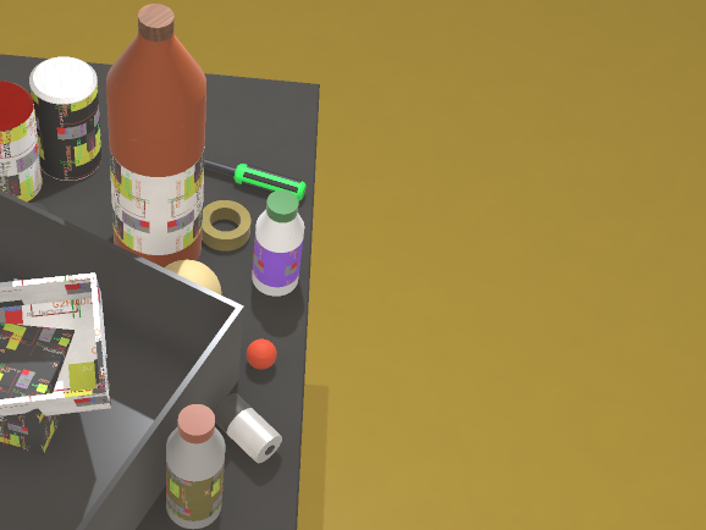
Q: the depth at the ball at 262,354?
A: Around 4.3 ft.
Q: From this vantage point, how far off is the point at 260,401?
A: Around 4.3 ft.
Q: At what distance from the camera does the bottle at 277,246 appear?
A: Around 4.4 ft.
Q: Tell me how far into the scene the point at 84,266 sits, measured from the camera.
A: Around 4.3 ft.
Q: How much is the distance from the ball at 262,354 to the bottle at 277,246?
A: Around 0.3 ft.
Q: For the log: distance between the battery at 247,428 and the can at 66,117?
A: Around 1.2 ft.
